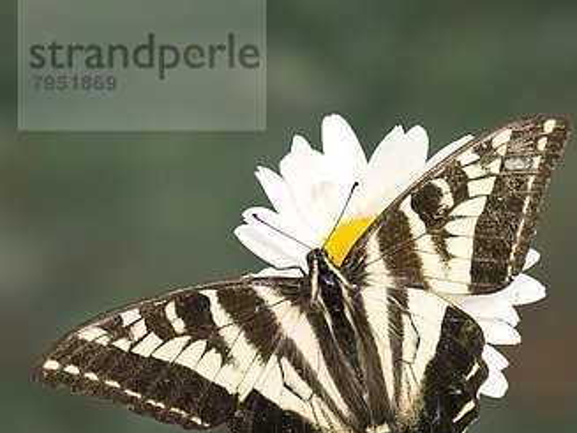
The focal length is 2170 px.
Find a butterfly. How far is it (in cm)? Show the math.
Position in the image: (343, 338)
Endpoints: (52, 386), (533, 232)
Apparent size = sqrt((533 - 52)**2 + (386 - 232)**2) = 505 px
Actual size ~ 7.0 cm
Distance = focal length * actual size / apparent size = 2170 * 7.0 / 505 = 30.1 cm
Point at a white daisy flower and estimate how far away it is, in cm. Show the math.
Position in the image: (337, 232)
Endpoints: (260, 168), (517, 317)
Apparent size = sqrt((517 - 260)**2 + (317 - 168)**2) = 297 px
Actual size ~ 4.1 cm
Distance = focal length * actual size / apparent size = 2170 * 4.1 / 297 = 30.0 cm
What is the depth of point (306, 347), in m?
0.303
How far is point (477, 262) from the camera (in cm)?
29.5
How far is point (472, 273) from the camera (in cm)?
29.5
